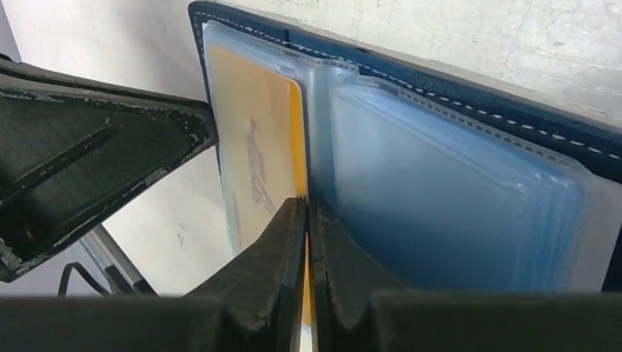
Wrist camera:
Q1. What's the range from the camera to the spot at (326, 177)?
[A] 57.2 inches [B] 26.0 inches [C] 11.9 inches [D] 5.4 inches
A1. [D]

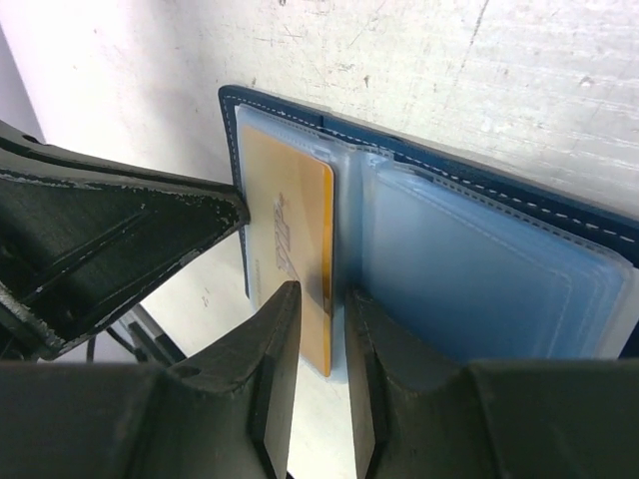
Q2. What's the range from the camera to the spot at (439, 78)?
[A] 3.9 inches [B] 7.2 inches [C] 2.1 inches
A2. [A]

